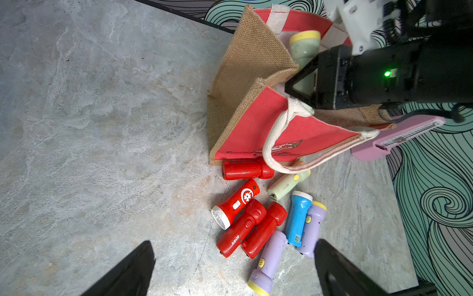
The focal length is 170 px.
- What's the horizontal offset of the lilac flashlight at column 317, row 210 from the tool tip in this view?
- right 208 mm
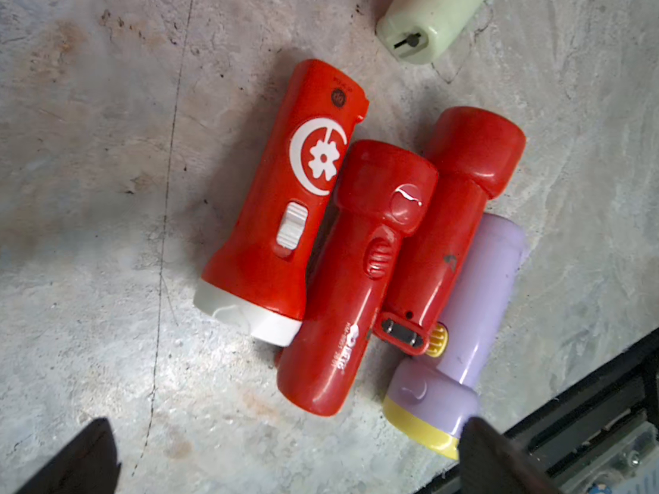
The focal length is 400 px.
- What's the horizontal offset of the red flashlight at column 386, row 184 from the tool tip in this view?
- right 46 mm
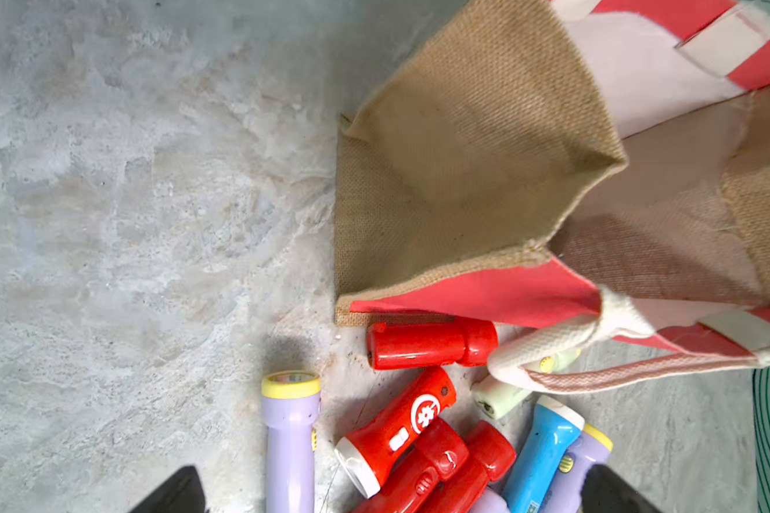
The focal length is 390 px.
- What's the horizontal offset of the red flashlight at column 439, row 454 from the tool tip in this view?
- right 42 mm
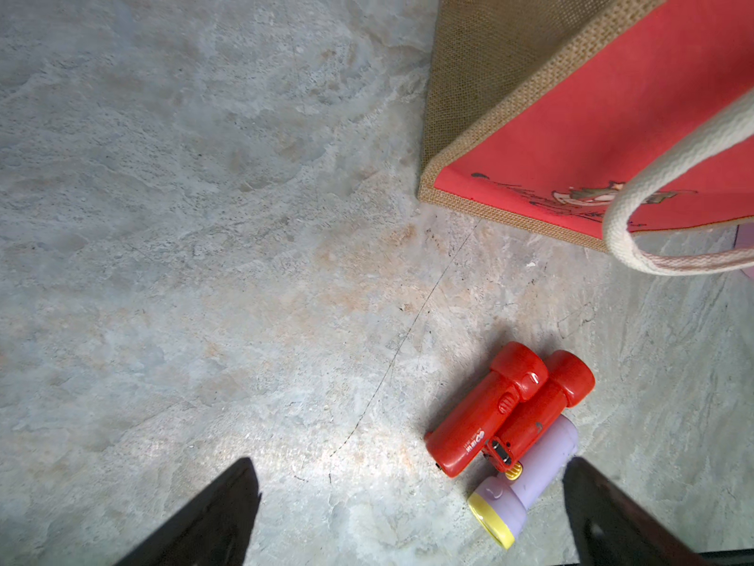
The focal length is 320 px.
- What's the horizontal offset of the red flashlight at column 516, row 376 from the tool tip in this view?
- right 93 mm
